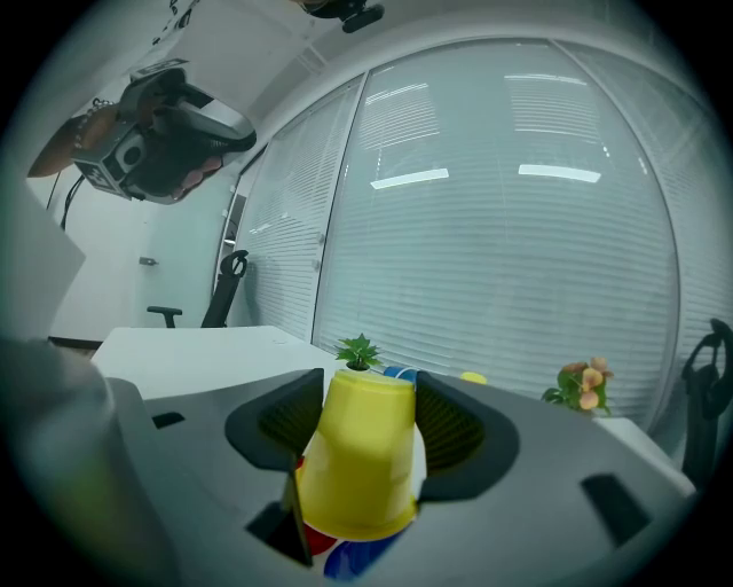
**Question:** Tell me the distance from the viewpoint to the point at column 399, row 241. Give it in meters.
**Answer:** 0.47 meters

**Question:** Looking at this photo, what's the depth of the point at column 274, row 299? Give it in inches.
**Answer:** 30 inches

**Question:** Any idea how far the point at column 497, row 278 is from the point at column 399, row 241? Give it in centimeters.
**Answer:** 26 centimeters

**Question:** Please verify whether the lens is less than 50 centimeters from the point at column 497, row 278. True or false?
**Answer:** true

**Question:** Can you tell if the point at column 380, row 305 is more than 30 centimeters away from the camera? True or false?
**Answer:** true

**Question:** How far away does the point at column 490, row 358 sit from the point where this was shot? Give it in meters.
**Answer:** 0.32 meters

